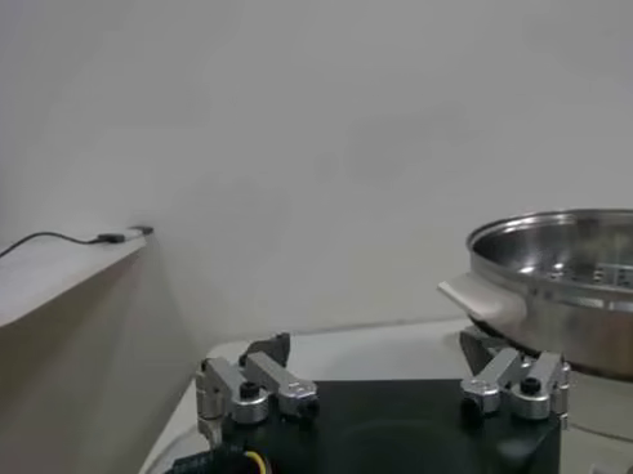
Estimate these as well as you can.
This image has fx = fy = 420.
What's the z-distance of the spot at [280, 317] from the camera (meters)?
0.772
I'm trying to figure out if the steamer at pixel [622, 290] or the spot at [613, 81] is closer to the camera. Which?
steamer at pixel [622, 290]
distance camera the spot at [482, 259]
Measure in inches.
15.0
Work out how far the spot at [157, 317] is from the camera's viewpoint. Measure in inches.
30.9
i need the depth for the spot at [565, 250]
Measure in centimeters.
51.4
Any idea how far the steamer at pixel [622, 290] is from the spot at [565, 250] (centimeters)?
25.6
